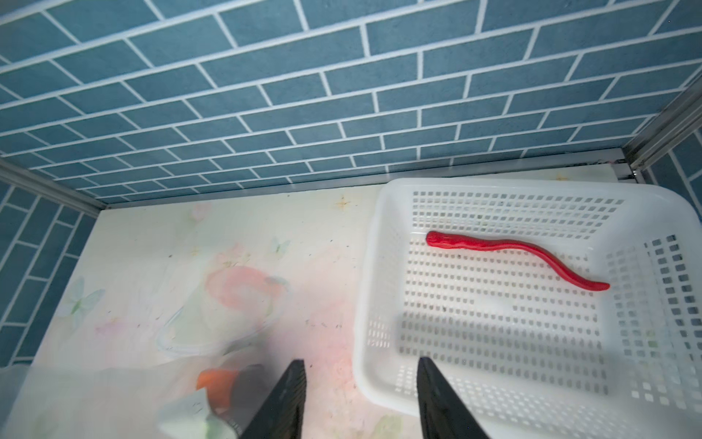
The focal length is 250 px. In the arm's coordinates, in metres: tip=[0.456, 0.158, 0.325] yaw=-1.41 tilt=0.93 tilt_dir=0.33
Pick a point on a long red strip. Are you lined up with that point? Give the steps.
Long red strip: at (440, 240)
Going straight down, the gripper lands at: (400, 359)
Error right in the picture ~ 0.078 m
Error up in the picture ~ 0.164 m
Picture right, in the arm's axes = (cos(yaw), sin(yaw)) = (cos(-1.41), sin(-1.41)) = (0.160, -0.987)
Picture up, in the arm's axes = (-sin(yaw), cos(yaw)) = (0.987, 0.160)
Move = error right * picture right + error up * picture up = 0.078 * (0.160, -0.987) + 0.164 * (0.987, 0.160) = (0.174, -0.051) m
Target = tip + move = (0.456, 0.158) + (0.174, -0.051) = (0.630, 0.107) m
Distance to move = sqrt(0.174**2 + (-0.051)**2) = 0.181 m
Lined up (within 0.02 m)? 0.181 >= 0.02, so no
